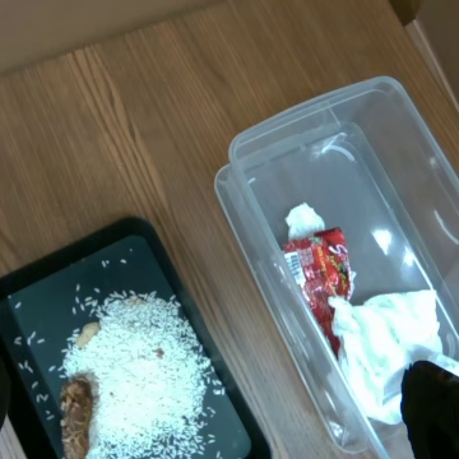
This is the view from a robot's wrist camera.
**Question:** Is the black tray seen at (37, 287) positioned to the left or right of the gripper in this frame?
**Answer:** Left

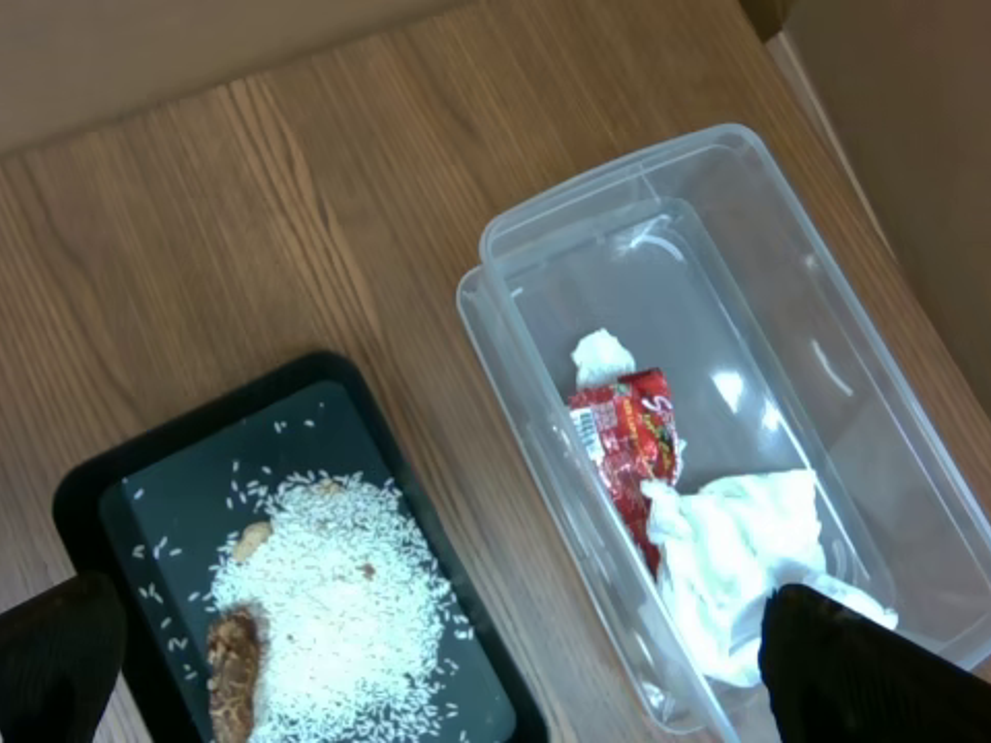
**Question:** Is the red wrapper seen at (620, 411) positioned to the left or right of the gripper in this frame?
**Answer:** Right

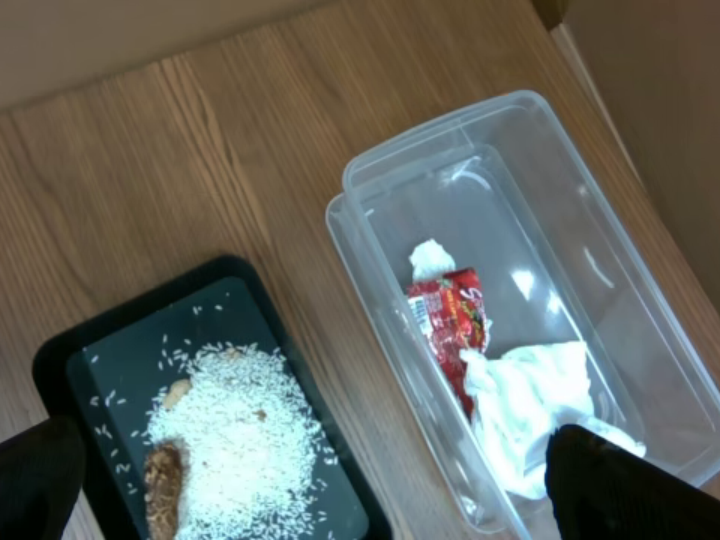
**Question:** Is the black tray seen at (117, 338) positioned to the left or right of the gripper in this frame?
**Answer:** Left

